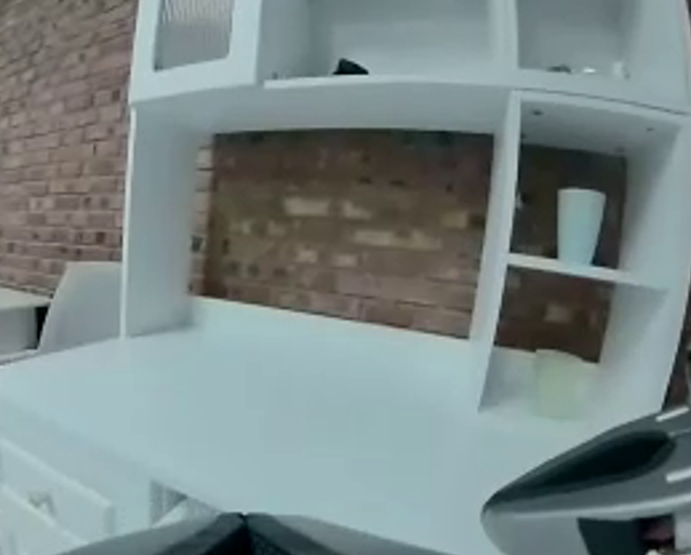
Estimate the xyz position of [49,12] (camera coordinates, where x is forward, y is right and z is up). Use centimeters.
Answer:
(121.2, -111.3, 112.6)

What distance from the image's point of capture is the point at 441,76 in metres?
0.61

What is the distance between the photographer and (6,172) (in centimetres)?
129.9

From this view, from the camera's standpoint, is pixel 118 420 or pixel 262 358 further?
pixel 262 358

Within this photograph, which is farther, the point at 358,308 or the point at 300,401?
the point at 358,308

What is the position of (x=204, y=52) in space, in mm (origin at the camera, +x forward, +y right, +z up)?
(700, -252, 441)

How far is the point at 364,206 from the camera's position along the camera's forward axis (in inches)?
38.30

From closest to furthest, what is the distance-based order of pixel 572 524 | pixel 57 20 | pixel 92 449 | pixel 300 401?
pixel 572 524 < pixel 92 449 < pixel 300 401 < pixel 57 20

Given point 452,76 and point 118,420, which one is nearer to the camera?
point 118,420

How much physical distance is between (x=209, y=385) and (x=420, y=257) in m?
0.57

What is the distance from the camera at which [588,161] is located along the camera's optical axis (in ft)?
2.78

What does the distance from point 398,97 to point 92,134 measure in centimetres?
106.3

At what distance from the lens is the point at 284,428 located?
48.6 cm

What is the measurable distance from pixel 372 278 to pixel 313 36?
58.5 centimetres

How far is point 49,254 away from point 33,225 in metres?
0.16

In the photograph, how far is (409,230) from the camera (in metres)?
0.95

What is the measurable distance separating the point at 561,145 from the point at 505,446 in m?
0.58

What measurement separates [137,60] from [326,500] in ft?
2.88

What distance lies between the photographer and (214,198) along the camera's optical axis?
41.89 inches

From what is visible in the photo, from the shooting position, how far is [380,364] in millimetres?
840

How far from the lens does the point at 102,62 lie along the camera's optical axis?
1149 mm

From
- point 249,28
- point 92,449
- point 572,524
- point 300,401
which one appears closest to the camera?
point 572,524

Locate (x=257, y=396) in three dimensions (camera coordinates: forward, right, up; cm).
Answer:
(58.3, -13.0, -18.0)
